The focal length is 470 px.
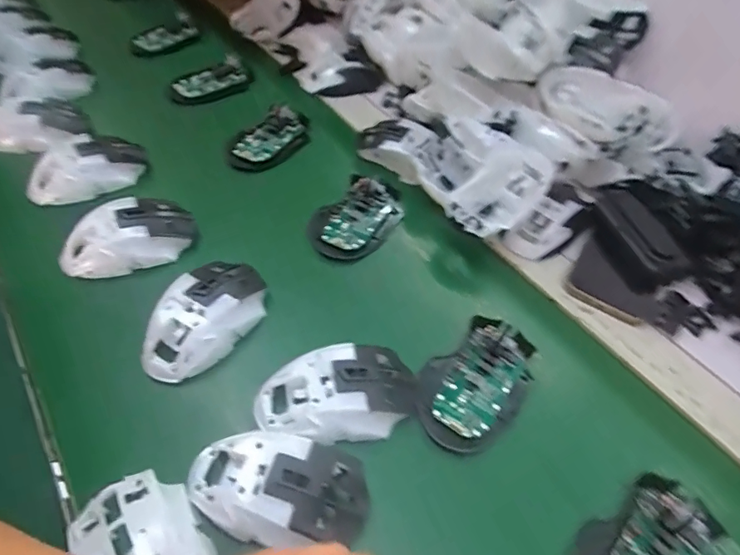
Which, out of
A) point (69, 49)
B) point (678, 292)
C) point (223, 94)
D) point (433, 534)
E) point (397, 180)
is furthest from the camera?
point (69, 49)

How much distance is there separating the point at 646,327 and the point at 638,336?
0.047 ft

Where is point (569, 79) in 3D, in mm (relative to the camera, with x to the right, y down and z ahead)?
(209, -208, 493)

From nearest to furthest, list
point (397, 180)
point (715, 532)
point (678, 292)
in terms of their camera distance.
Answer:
point (715, 532)
point (678, 292)
point (397, 180)

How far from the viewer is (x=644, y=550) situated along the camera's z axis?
0.299 m

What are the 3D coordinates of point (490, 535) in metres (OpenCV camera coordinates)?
(0.097, 0.208, 0.380)

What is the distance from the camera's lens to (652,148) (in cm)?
53.4

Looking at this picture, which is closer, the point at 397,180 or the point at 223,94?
the point at 397,180

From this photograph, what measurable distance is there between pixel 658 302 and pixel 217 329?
1.273ft

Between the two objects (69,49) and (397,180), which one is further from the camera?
(69,49)

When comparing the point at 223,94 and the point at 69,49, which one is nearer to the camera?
the point at 223,94

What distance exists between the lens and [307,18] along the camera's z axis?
0.728 meters

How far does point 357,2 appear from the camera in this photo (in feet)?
2.041

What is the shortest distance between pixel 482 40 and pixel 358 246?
10.24 inches

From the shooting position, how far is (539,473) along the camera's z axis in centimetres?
39.2

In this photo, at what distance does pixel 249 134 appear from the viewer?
0.558m

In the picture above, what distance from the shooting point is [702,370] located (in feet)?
1.275

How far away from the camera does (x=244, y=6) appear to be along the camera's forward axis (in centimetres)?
67.7

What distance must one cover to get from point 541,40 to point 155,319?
445 millimetres

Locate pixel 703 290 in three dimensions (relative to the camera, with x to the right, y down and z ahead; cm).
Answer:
(31.0, 1.2, 43.7)

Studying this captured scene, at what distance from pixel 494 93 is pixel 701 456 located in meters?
0.393

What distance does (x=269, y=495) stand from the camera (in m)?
0.285

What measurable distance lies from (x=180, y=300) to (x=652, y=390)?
389 mm
